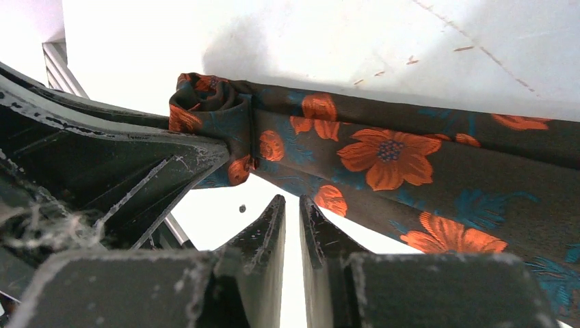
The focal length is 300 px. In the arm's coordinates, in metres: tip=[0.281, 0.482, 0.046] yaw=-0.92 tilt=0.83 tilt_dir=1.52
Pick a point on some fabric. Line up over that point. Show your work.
Fabric: at (453, 179)
Where the gripper would land: (319, 182)
Error right in the image ≈ 0.067 m
Error up in the image ≈ 0.022 m
Image right, in the arm's axes = (cos(yaw), sin(yaw)) = (cos(-0.92), sin(-0.92)) = (0.606, -0.796)
Image up, in the arm's axes = (-sin(yaw), cos(yaw)) = (0.796, 0.606)
Move = error right × image right + error up × image up = 0.067 × (0.606, -0.796) + 0.022 × (0.796, 0.606) = (0.058, -0.040) m
Goal = tip + move = (0.281, 0.482) + (0.058, -0.040) = (0.339, 0.442) m
Distance to move = √(0.058² + (-0.040)²) = 0.070 m
Lined up already (within 0.02 m)? 0.070 ≥ 0.02, so no
